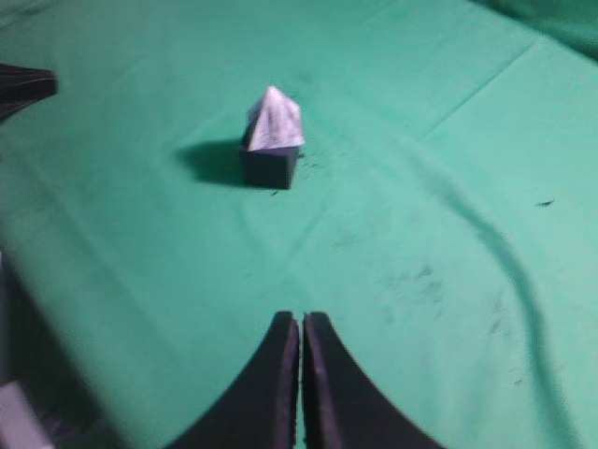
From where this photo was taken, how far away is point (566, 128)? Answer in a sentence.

Point (566, 128) has a depth from the camera of 61.6 cm.

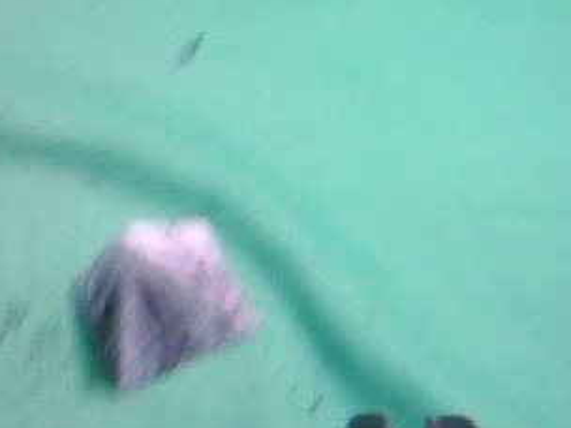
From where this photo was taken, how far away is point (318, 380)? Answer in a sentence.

Point (318, 380) has a depth from the camera of 36.1 cm.

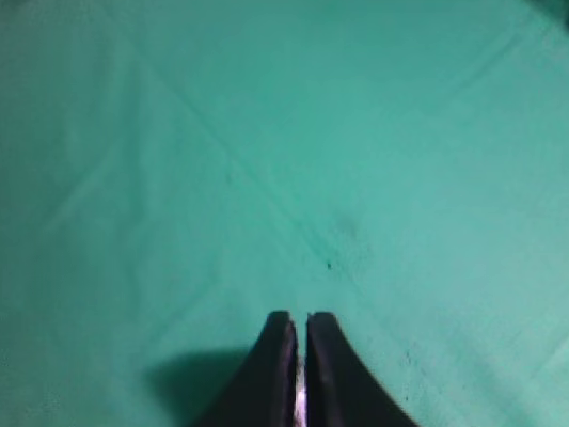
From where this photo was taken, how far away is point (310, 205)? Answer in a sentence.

Point (310, 205) has a depth from the camera of 49.7 cm.

